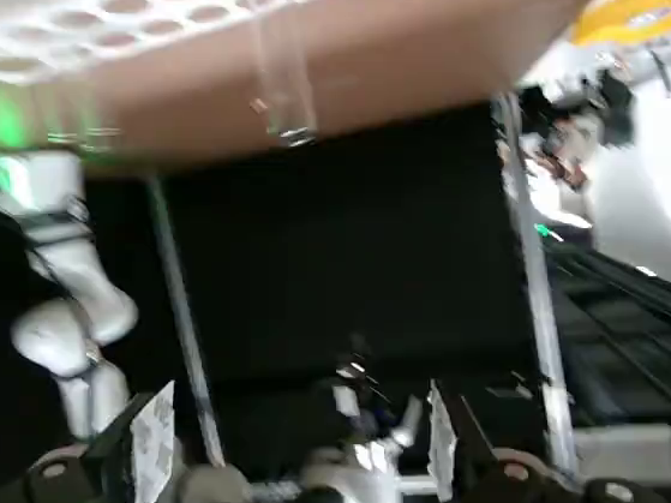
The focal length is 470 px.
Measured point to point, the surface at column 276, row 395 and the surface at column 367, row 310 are 17.9 inches apart.
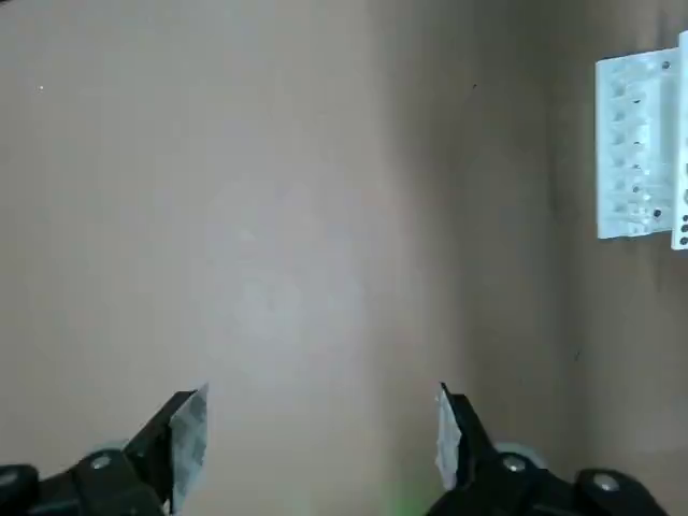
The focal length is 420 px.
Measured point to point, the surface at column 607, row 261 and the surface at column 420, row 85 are 13.5 inches apart.
